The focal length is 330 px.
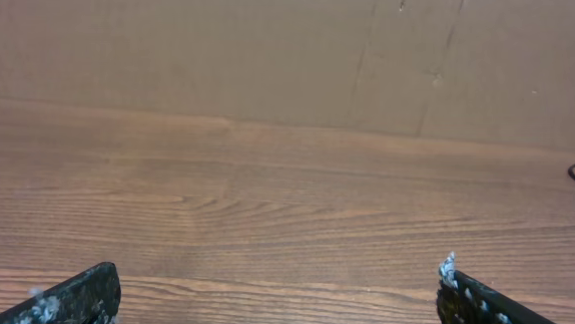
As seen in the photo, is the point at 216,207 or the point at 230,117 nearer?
the point at 216,207

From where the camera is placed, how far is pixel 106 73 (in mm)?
572

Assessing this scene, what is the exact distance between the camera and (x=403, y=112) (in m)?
0.628

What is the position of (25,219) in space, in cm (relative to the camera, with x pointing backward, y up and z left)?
(-33.3, -6.0, 27.4)

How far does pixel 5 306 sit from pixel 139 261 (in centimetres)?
10.0

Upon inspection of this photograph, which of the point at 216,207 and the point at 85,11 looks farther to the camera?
the point at 85,11

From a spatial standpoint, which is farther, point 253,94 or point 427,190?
point 253,94

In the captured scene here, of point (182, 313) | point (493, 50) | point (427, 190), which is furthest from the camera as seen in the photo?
point (493, 50)

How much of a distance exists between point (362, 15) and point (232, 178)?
0.346 m

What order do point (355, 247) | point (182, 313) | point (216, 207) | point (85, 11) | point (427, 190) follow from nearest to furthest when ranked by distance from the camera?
point (182, 313) < point (355, 247) < point (216, 207) < point (427, 190) < point (85, 11)

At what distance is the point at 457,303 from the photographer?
0.284 ft

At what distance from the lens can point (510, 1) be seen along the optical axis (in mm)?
542

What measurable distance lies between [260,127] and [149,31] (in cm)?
24.5

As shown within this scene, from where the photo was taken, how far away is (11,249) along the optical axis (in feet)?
0.975

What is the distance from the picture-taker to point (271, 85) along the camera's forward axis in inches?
23.38

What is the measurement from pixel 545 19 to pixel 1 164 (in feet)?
2.807

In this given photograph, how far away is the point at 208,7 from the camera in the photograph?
0.529m

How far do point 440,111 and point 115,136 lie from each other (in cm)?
58.1

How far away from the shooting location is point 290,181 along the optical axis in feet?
1.489

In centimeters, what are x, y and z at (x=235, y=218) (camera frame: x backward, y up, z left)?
(-37.3, -6.5, 5.9)

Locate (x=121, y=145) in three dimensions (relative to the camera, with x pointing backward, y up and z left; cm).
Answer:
(-48.5, 2.4, 24.9)

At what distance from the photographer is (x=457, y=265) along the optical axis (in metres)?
0.347

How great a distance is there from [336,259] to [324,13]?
403 mm
